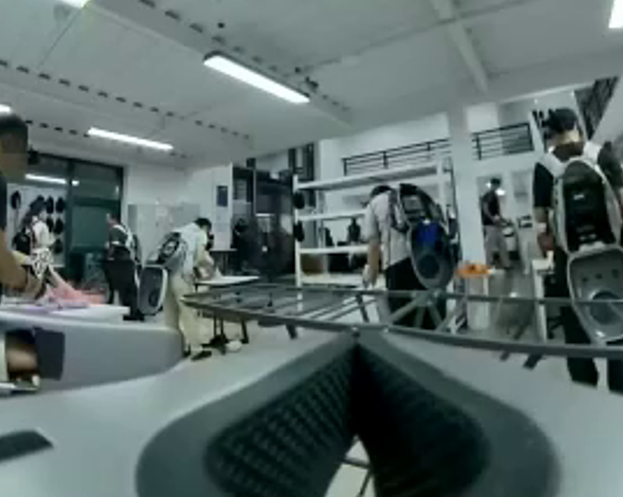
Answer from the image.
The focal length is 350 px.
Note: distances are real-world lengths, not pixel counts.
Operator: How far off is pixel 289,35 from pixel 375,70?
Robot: 1.14 meters
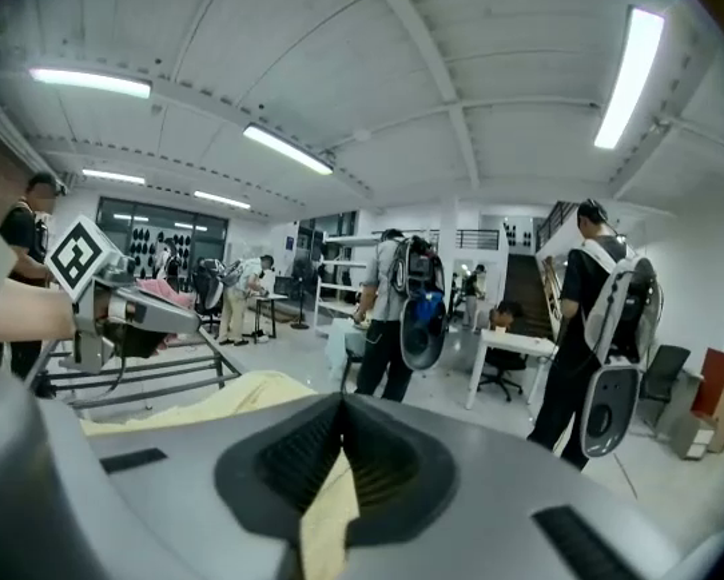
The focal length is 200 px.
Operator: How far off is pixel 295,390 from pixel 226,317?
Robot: 3.10 meters
